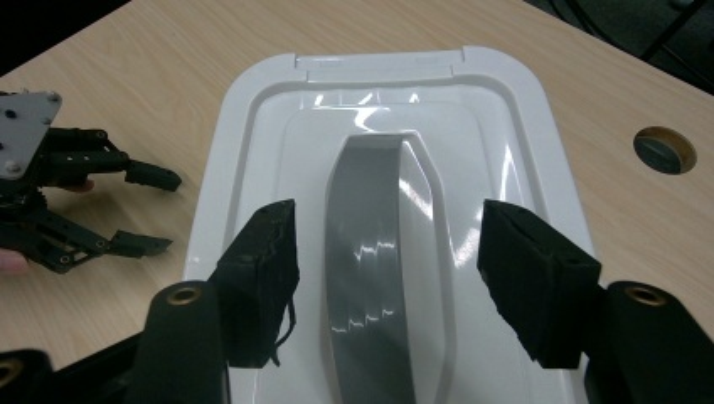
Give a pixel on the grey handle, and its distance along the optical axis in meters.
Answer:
(379, 253), 0.120 meters

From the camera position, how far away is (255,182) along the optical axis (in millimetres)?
190

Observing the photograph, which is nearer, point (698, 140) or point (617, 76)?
point (698, 140)

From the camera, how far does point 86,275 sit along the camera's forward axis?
296 mm

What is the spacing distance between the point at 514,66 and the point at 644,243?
0.20 m

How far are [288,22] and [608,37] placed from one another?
1.30 metres

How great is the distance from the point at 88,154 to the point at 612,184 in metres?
0.42

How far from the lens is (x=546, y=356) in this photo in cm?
7.4

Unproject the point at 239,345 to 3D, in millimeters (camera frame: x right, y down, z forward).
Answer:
(-23, 29, 73)

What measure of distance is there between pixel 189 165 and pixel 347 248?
26.6 centimetres

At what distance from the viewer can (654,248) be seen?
28.1 centimetres

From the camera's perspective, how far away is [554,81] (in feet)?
1.16

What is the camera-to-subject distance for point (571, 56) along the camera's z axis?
14.47 inches

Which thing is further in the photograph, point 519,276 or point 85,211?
point 85,211

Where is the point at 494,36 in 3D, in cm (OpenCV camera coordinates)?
(14.6, -17.5, 38.4)

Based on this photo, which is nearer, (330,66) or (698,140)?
(330,66)

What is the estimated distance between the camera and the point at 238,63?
38.7cm

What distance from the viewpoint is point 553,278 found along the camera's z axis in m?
0.07
